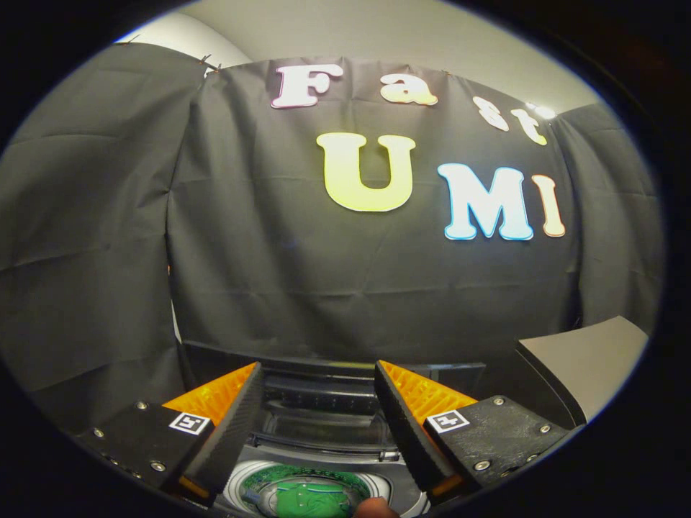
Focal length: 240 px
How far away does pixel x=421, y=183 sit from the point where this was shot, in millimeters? The depth is 722 mm.
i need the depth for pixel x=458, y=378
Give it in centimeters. I'd say 19.8 cm.
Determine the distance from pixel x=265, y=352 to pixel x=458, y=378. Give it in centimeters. Approximately 60.1 cm.
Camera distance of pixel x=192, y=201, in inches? Maybe 22.5 in.
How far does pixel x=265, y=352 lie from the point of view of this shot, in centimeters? Depth: 63.7 cm.
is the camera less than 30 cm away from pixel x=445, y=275 No.
